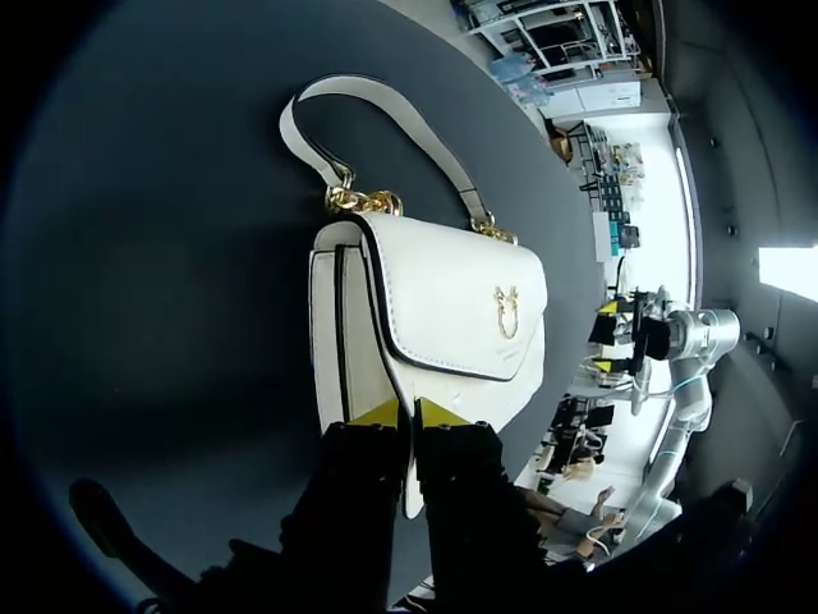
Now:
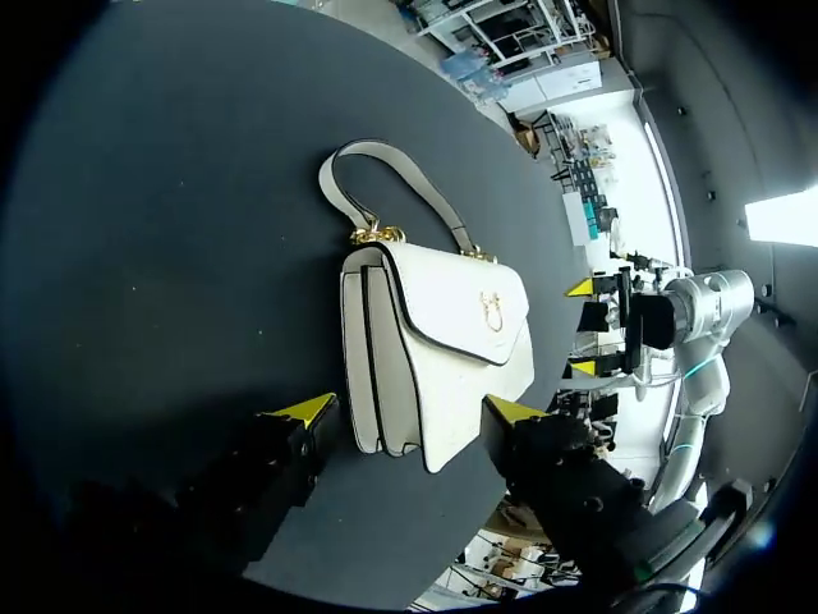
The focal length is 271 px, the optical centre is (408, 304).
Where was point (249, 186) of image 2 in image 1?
[453, 215]
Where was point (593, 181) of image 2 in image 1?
[620, 197]
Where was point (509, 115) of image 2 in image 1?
[546, 121]
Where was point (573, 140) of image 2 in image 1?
[605, 154]
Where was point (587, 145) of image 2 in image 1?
[618, 161]
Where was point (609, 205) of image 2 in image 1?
[631, 223]
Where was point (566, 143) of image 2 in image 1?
[598, 156]
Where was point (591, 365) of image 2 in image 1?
[607, 364]
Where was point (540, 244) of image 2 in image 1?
[574, 262]
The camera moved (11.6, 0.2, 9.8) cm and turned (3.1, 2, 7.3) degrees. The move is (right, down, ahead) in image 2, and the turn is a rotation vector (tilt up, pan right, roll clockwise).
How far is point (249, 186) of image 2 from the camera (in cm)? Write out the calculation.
In image 1: (453, 215)
Lens distortion: too large to triangulate
Estimated depth ≈ 13.1 cm
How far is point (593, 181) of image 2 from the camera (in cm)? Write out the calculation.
In image 1: (620, 197)
Lens distortion: too large to triangulate
Estimated depth ≈ 376.3 cm
